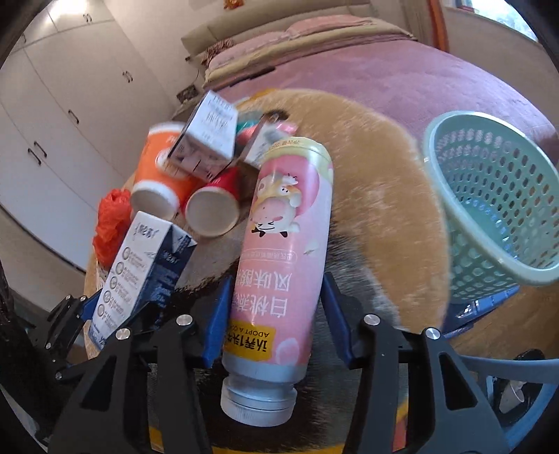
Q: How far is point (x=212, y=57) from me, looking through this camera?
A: 53.2 in.
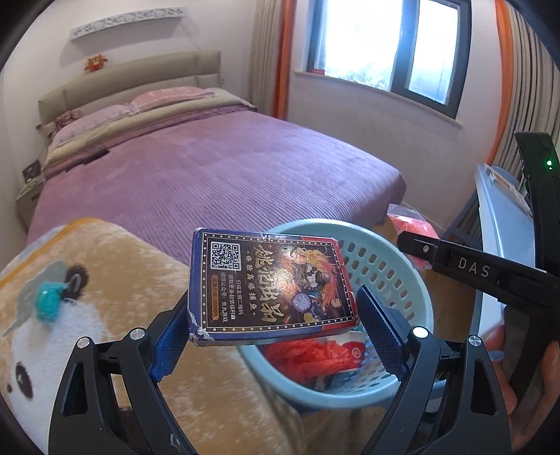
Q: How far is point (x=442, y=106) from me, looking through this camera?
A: 41.7 in.
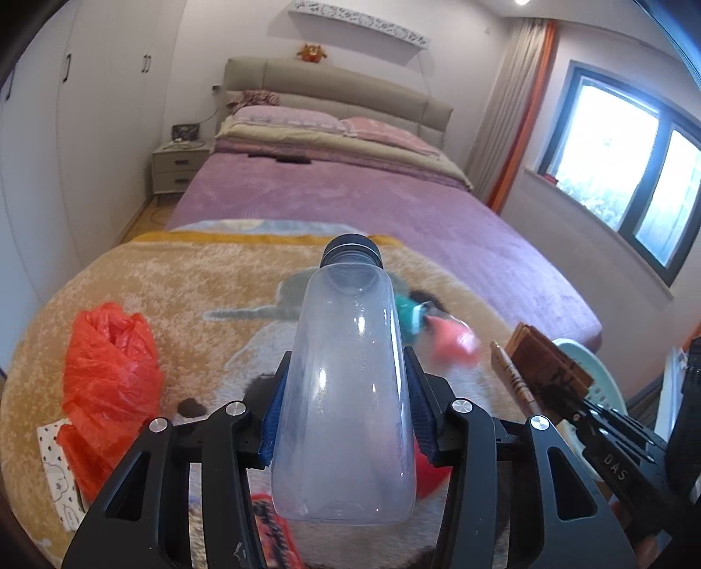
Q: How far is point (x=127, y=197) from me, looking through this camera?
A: 46.8 in.
